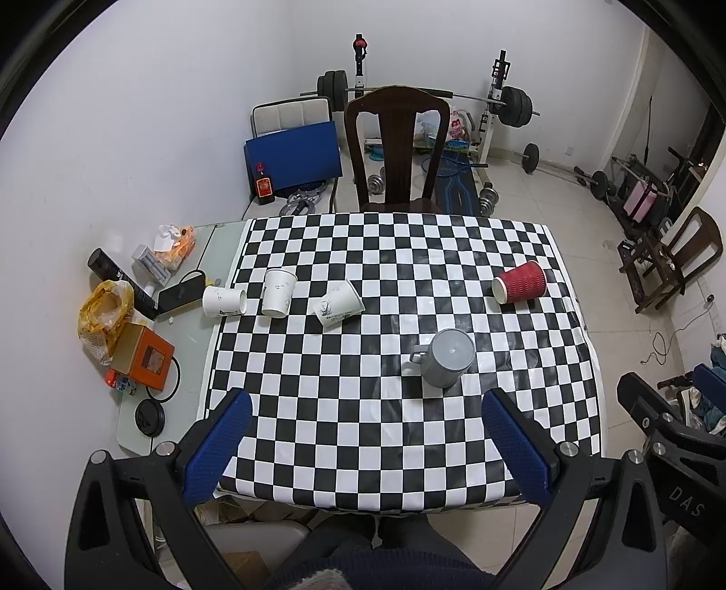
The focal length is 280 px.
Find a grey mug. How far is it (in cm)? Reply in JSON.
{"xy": [447, 357], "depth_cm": 43.5}
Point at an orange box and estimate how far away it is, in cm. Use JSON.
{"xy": [143, 357], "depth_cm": 45.0}
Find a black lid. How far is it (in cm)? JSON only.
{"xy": [149, 418], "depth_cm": 45.1}
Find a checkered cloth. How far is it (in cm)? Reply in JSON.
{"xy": [344, 435], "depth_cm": 47.1}
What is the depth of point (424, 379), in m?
0.519
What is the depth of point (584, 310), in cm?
139.3
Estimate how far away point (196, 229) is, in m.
0.755
